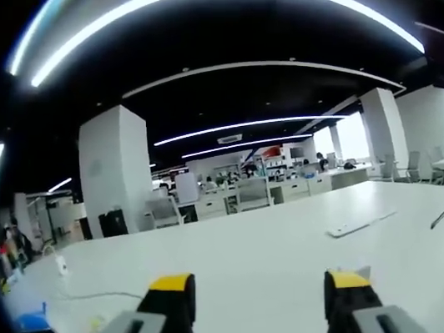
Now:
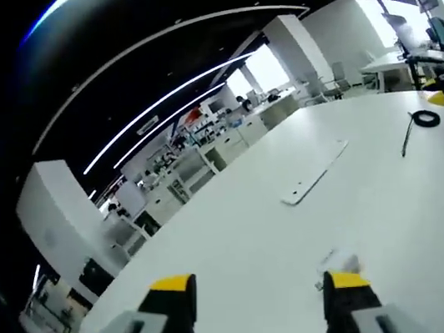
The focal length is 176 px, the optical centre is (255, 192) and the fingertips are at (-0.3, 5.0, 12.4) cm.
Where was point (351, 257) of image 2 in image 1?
[364, 267]
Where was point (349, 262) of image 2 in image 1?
[360, 270]
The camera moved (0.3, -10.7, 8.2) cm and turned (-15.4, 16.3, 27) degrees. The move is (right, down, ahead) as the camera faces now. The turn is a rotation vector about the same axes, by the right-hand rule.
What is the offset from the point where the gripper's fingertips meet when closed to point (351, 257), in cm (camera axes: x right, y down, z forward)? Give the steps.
Same point in image 1: (364, 267)
Lens distortion: too large to triangulate
Estimated depth ≈ 18.6 cm
Right of the camera ≈ 12.0 cm
Down from the camera ≈ 8.1 cm
From the fingertips = (right, down, depth) − fingertips = (12.0, 8.1, 18.6) − (-0.3, 5.0, 12.4) = (12.3, 3.1, 6.2) cm
Between the fingers? no
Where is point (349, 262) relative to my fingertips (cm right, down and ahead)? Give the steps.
Same point in image 1: (360, 270)
Lens distortion: too large to triangulate
Estimated depth ≈ 18.6 cm
Right of the camera ≈ 11.8 cm
Down from the camera ≈ 8.7 cm
From the fingertips = (right, down, depth) − fingertips = (11.8, 8.7, 18.6) − (-0.3, 5.0, 12.4) = (12.1, 3.7, 6.2) cm
Between the fingers? no
